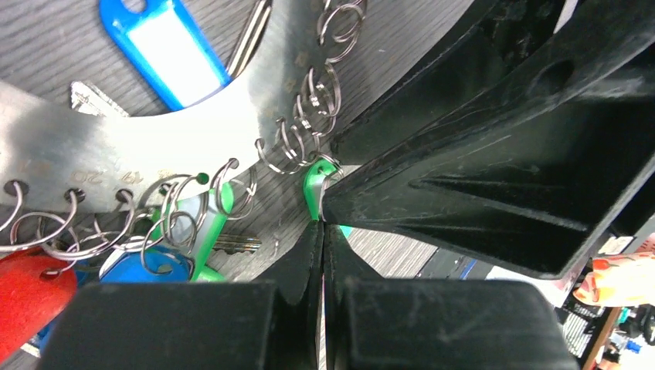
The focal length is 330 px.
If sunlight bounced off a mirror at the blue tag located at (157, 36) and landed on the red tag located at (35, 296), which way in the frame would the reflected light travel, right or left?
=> left
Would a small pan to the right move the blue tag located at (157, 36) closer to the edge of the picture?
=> yes
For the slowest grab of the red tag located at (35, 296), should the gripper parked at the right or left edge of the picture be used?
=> right
